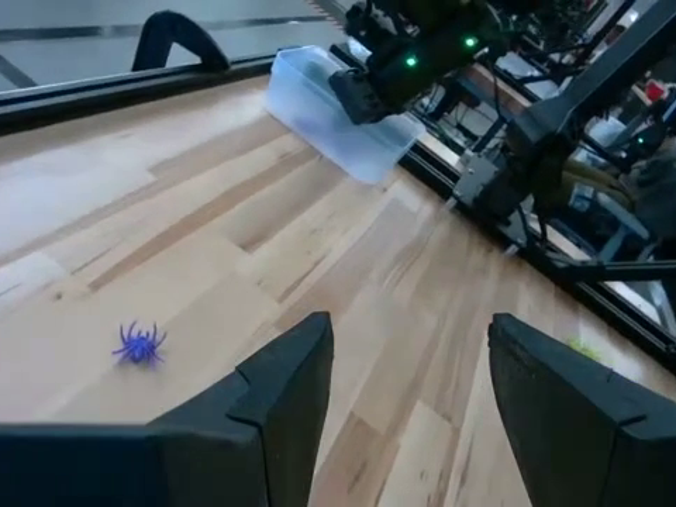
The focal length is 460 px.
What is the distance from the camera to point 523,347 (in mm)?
84

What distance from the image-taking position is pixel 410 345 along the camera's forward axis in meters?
0.399

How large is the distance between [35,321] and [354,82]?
1.176 feet

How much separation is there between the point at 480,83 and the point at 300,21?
2.660 meters

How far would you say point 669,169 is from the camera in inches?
60.57

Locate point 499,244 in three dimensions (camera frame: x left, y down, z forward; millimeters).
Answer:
(-226, -13, 624)

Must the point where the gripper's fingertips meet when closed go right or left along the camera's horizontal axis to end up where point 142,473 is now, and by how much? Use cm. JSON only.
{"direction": "left", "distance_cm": 3.4}

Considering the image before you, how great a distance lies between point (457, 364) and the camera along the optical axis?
41.1cm

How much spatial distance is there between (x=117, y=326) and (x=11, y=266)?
6.9 centimetres

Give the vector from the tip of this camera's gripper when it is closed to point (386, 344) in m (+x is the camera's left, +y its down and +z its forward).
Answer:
(-0.023, 0.057, 0.277)

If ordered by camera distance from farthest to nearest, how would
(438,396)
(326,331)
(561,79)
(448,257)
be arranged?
1. (561,79)
2. (448,257)
3. (438,396)
4. (326,331)

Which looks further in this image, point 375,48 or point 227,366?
point 375,48

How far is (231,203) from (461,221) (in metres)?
0.332

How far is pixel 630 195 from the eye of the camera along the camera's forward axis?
1656 millimetres

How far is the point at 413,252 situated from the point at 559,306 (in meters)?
0.239

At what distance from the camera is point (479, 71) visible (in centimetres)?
152.7

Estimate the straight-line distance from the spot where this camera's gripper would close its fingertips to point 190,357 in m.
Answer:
0.221

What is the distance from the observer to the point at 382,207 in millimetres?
540

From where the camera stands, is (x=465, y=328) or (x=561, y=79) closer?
(x=465, y=328)

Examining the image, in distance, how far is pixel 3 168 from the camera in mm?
327

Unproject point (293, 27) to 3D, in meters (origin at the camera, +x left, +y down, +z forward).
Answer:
(0.337, -1.746, 3.559)

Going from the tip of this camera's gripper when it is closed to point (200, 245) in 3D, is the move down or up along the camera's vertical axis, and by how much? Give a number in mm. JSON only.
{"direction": "up", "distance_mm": 26}

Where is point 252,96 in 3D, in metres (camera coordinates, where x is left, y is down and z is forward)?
(0.104, -0.194, 0.573)

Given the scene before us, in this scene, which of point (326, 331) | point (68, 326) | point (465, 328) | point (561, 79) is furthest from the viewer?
point (561, 79)

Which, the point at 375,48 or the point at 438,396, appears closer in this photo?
the point at 438,396

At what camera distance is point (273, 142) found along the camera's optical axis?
1.709 feet

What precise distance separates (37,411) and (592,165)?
1889 mm
